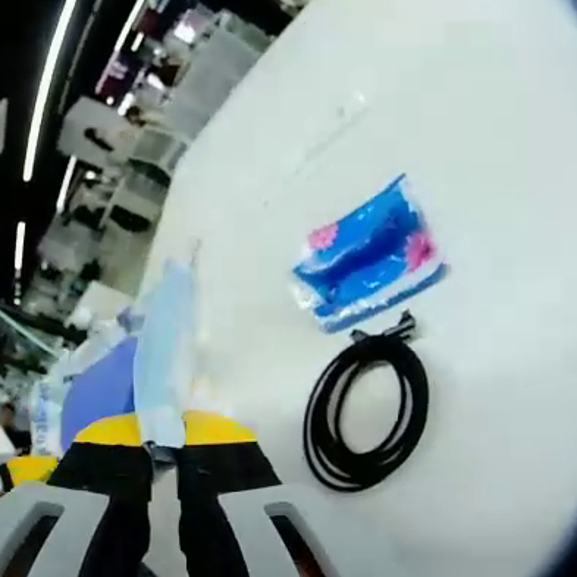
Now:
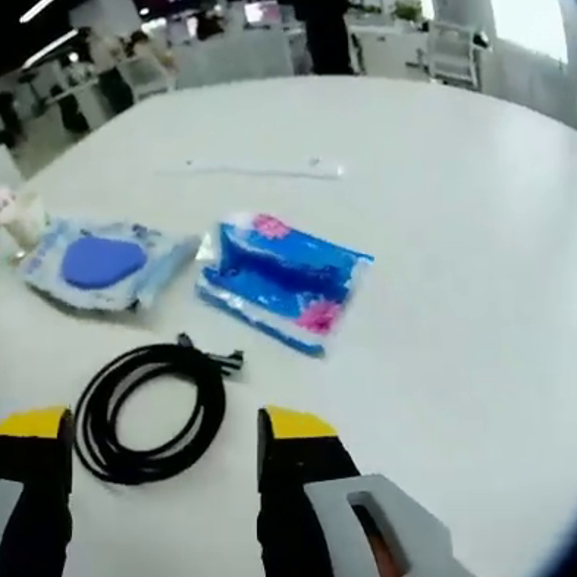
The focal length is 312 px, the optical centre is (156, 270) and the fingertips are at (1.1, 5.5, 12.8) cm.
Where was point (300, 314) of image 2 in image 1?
[406, 264]
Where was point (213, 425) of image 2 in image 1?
[422, 386]
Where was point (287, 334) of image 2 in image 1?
[413, 284]
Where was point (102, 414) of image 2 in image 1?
[327, 436]
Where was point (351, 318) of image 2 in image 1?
[440, 224]
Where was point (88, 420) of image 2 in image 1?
[318, 447]
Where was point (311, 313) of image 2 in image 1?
[412, 254]
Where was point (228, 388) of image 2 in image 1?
[415, 348]
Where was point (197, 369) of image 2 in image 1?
[382, 350]
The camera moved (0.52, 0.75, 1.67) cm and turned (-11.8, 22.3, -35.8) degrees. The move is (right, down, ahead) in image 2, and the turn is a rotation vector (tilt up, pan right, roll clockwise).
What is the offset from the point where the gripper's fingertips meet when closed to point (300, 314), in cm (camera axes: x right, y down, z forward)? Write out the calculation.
Same point in image 1: (406, 264)
Lens distortion: too large to triangulate
Depth by eye ≈ 21.2 cm
Right of the camera ≈ 10.6 cm
Down from the camera ≈ 3.3 cm
Offset = (right, down, depth) - fingertips = (10.6, 3.3, 21.2) - (1.1, 5.5, 12.8) = (9.5, -2.2, 8.4) cm
If I closed now, would that point be between the fingertips? no
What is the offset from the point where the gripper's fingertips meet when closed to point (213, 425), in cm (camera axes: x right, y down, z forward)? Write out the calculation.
Same point in image 1: (422, 386)
Lens distortion: too large to triangulate
Depth by eye ≈ 16.6 cm
Right of the camera ≈ 3.4 cm
Down from the camera ≈ 9.2 cm
Offset = (right, down, depth) - fingertips = (3.4, 9.2, 16.6) - (1.1, 5.5, 12.8) = (2.3, 3.7, 3.8) cm
If I closed now, would that point be between the fingertips? no
